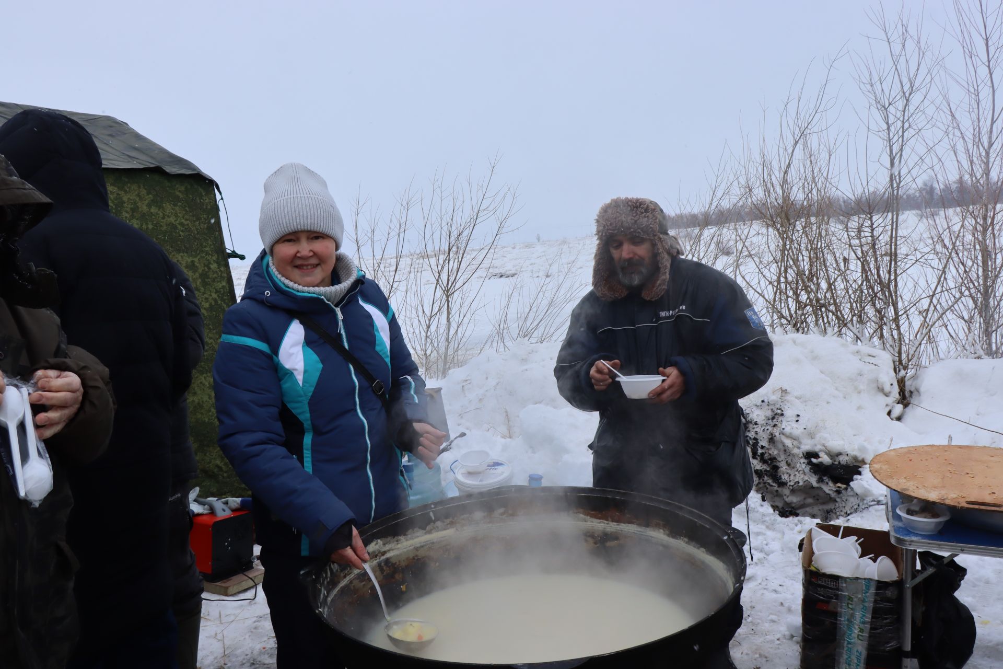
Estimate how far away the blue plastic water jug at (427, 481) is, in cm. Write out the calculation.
Opposite edges: (413, 455), (413, 507)
True span ≈ 30.2 cm
Apparent span = 507 - 455 = 52 px
Focal length ≈ 610 px
Depth = focal length · true span / apparent span = 610 · 30.2 / 52 = 354.3 cm
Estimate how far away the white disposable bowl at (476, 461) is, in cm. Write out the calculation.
Opposite edges: (458, 461), (490, 461)
True span ≈ 20.1 cm
Apparent span = 490 - 458 = 32 px
Depth = focal length · true span / apparent span = 610 · 20.1 / 32 = 383.2 cm
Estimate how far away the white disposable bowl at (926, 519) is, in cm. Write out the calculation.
Opposite edges: (897, 508), (949, 518)
True span ≈ 19.8 cm
Apparent span = √((949 - 897)² + (518 - 508)²) = 53 px
Depth = focal length · true span / apparent span = 610 · 19.8 / 53 = 227.9 cm
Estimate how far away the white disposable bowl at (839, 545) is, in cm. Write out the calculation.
Opposite edges: (812, 545), (860, 547)
True span ≈ 20.9 cm
Apparent span = √((860 - 812)² + (547 - 545)²) = 48 px
Depth = focal length · true span / apparent span = 610 · 20.9 / 48 = 265.6 cm
